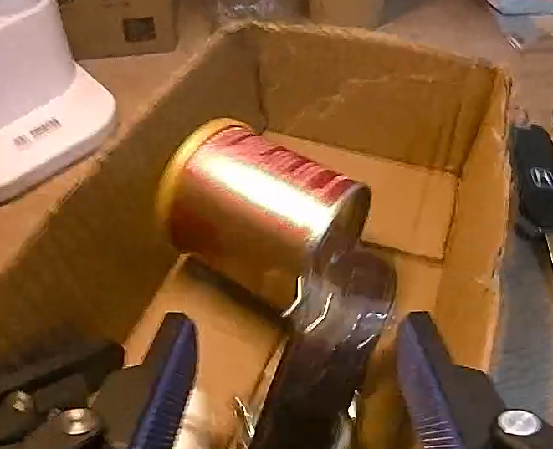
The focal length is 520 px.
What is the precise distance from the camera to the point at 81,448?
0.237 feet

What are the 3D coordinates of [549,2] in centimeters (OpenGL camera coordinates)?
(22.8, 18.4, -36.0)

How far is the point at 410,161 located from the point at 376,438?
5.39 inches

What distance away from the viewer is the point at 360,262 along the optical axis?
14.9 cm

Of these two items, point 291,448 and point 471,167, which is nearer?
point 291,448

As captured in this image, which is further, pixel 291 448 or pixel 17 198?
pixel 17 198

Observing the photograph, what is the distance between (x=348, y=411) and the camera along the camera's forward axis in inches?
5.00

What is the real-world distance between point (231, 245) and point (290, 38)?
109mm

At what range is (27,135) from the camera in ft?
0.845

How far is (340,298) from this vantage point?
0.457ft

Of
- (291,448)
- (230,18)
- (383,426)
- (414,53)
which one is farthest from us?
(230,18)

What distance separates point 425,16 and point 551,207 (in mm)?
214

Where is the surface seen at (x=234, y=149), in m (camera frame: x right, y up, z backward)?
(-0.015, 0.026, -0.178)

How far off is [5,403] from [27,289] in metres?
0.036

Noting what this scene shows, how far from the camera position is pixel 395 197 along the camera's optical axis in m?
0.238

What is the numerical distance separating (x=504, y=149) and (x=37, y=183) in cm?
22.1

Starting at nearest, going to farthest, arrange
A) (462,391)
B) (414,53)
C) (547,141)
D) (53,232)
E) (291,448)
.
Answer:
1. (462,391)
2. (291,448)
3. (53,232)
4. (414,53)
5. (547,141)

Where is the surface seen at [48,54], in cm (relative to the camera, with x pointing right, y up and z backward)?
(-12.9, 9.3, -25.9)

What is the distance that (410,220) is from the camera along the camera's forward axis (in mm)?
229

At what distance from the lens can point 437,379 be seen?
3.57 inches

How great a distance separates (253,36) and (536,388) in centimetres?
19.7

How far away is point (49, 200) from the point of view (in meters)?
0.245

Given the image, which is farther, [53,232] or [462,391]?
[53,232]
